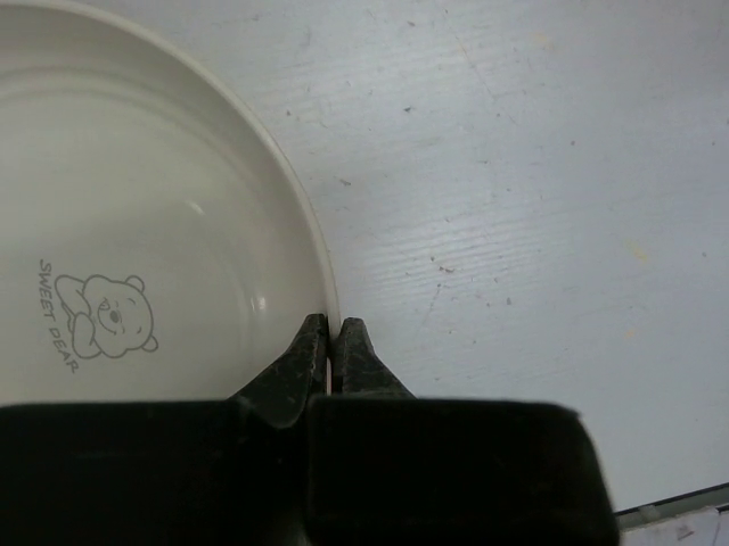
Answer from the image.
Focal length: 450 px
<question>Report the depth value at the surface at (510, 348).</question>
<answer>The surface at (510, 348) appears at a camera distance of 207 mm.</answer>
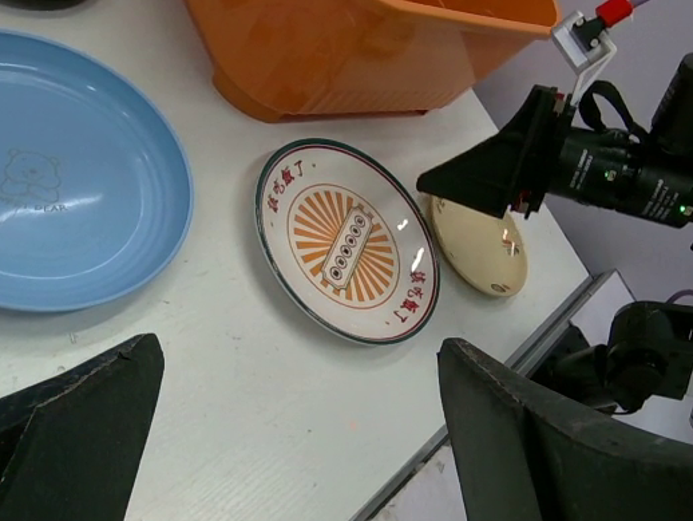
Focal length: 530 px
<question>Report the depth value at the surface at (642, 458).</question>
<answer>The surface at (642, 458) appears at a camera distance of 62 mm.</answer>
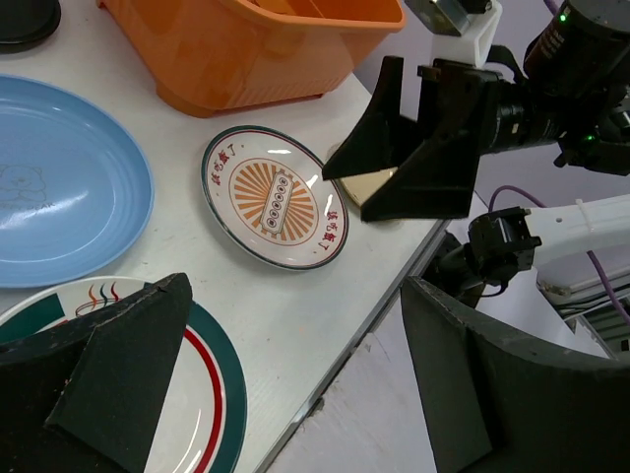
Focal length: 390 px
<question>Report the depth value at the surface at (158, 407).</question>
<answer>The surface at (158, 407) appears at a camera distance of 123 mm.</answer>
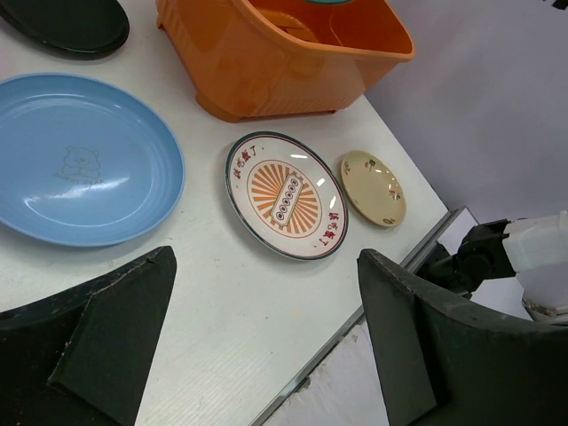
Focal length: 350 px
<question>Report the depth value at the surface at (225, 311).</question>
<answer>The surface at (225, 311) appears at a camera distance of 372 mm.</answer>
